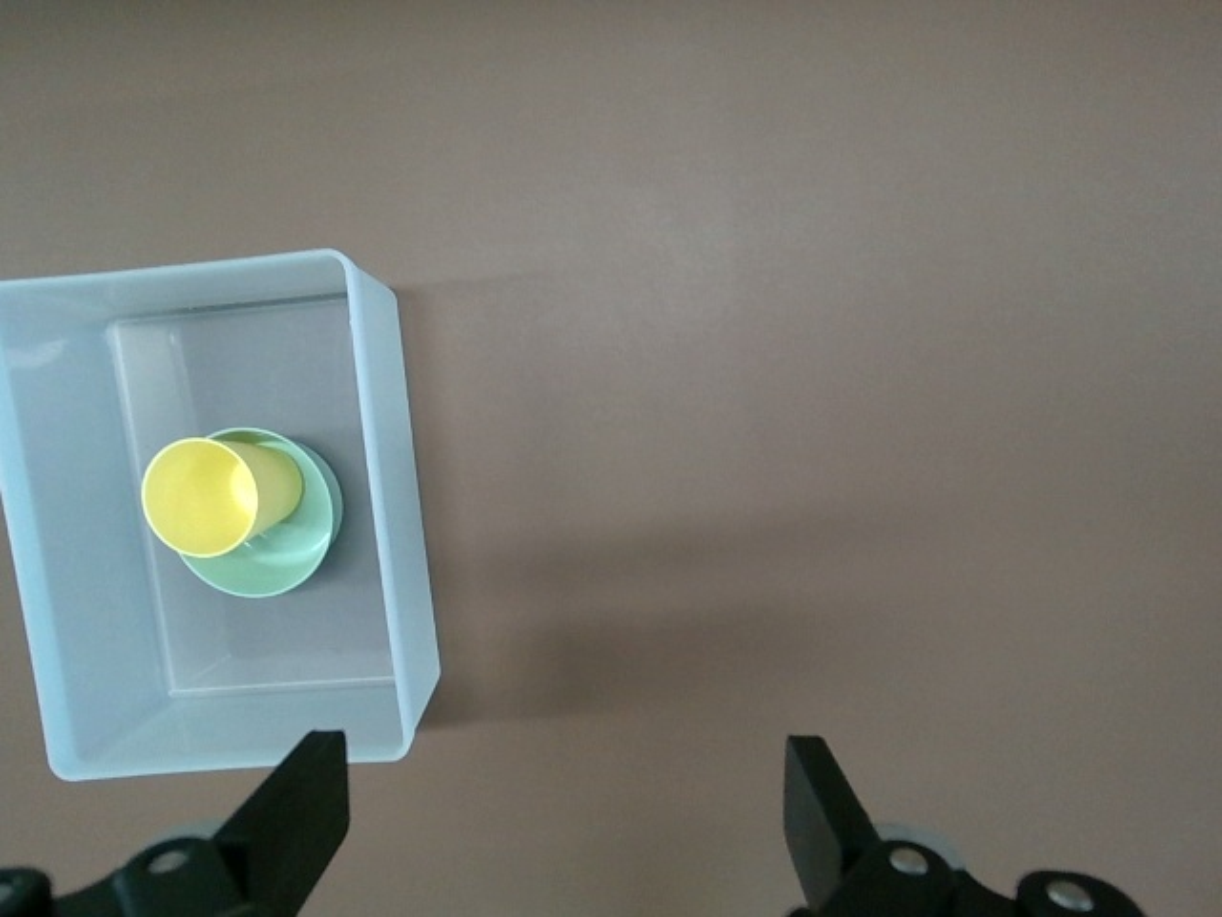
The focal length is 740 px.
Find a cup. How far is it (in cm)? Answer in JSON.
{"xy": [214, 495], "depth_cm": 49.2}
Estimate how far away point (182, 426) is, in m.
0.56
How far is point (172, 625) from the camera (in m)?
0.58
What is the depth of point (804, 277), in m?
0.53
